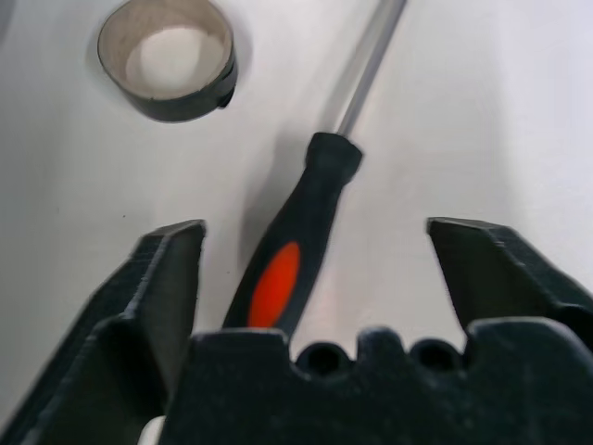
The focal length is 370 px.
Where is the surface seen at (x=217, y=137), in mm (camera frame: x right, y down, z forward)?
(-30, -33, 146)

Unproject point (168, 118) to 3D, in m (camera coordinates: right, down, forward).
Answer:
(-0.049, -0.040, 0.144)

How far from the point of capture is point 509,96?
0.16 meters

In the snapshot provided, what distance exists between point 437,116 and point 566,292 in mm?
112

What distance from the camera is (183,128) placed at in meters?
0.15

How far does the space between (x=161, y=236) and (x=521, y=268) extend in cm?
7.0

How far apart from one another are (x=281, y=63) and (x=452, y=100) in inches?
2.98

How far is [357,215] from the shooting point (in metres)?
0.14

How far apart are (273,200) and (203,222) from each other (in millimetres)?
39

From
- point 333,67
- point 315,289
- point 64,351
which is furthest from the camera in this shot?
point 333,67

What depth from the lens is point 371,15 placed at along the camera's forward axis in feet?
0.54

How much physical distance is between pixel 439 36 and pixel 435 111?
0.04m

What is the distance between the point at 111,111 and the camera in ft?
0.47

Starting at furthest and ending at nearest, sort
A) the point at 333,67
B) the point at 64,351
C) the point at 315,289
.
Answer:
the point at 333,67 → the point at 315,289 → the point at 64,351

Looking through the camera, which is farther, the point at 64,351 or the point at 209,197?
the point at 209,197

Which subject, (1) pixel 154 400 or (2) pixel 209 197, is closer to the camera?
(1) pixel 154 400

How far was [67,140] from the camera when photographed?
0.14 meters

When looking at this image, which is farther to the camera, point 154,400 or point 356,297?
point 356,297

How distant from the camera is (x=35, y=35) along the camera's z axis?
0.15 meters

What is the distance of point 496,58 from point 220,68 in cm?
12.4

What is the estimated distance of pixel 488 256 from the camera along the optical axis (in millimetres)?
75

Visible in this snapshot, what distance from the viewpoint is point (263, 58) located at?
0.511 ft

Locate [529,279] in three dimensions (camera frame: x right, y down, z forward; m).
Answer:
(0.041, 0.010, 0.064)
